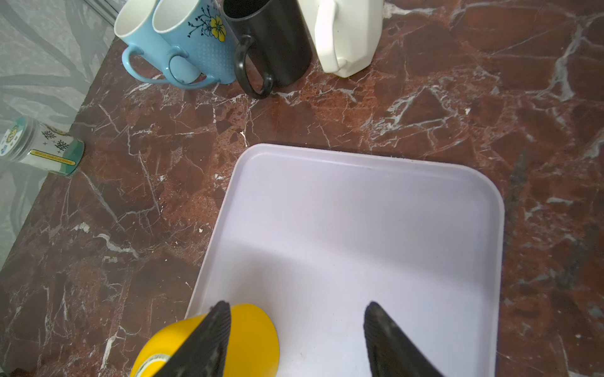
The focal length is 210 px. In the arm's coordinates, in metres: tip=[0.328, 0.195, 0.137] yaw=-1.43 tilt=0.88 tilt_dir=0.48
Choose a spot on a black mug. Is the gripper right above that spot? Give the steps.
Black mug: at (267, 24)
Going straight down, the gripper lands at: (339, 289)
Error right in the image ~ -0.042 m
Error up in the image ~ 0.244 m
Image right, in the arm's axes = (cos(yaw), sin(yaw)) = (cos(-1.43), sin(-1.43)) = (0.140, -0.990)
Image up, in the arm's axes = (-sin(yaw), cos(yaw)) = (0.990, 0.140)
Move = error right * image right + error up * image up = -0.042 * (0.140, -0.990) + 0.244 * (0.990, 0.140) = (0.236, 0.076) m
Goal = tip + move = (0.328, 0.195) + (0.236, 0.076) = (0.564, 0.271) m
Distance to move = sqrt(0.236**2 + 0.076**2) = 0.248 m
Lined up (within 0.02 m)? 0.248 >= 0.02, so no
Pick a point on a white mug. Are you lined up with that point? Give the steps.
White mug: at (343, 22)
Going straight down, the gripper lands at: (339, 289)
Error right in the image ~ 0.033 m
Error up in the image ~ 0.214 m
Image right, in the arm's axes = (cos(yaw), sin(yaw)) = (cos(-1.43), sin(-1.43)) = (0.140, -0.990)
Image up, in the arm's axes = (-sin(yaw), cos(yaw)) = (0.990, 0.140)
Move = error right * image right + error up * image up = 0.033 * (0.140, -0.990) + 0.214 * (0.990, 0.140) = (0.216, -0.003) m
Goal = tip + move = (0.328, 0.195) + (0.216, -0.003) = (0.544, 0.192) m
Distance to move = sqrt(0.216**2 + (-0.003)**2) = 0.216 m
Lined up (within 0.02 m)? 0.216 >= 0.02, so no
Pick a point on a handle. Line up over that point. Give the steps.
Handle: at (246, 41)
Going straight down, the gripper lands at: (339, 289)
Error right in the image ~ -0.068 m
Error up in the image ~ 0.237 m
Image right, in the arm's axes = (cos(yaw), sin(yaw)) = (cos(-1.43), sin(-1.43)) = (0.140, -0.990)
Image up, in the arm's axes = (-sin(yaw), cos(yaw)) = (0.990, 0.140)
Move = error right * image right + error up * image up = -0.068 * (0.140, -0.990) + 0.237 * (0.990, 0.140) = (0.225, 0.101) m
Goal = tip + move = (0.328, 0.195) + (0.225, 0.101) = (0.553, 0.296) m
Distance to move = sqrt(0.225**2 + 0.101**2) = 0.247 m
Lined up already (within 0.02 m)? 0.247 >= 0.02, so no
